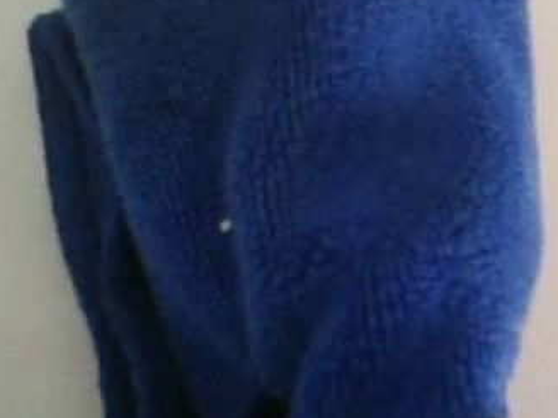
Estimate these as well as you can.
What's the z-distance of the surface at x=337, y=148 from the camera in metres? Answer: About 0.093 meters
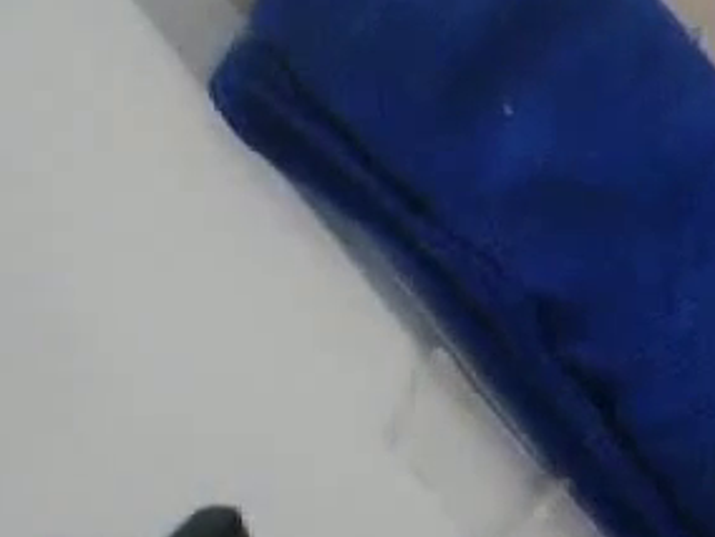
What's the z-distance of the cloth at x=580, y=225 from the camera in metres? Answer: About 0.212 meters
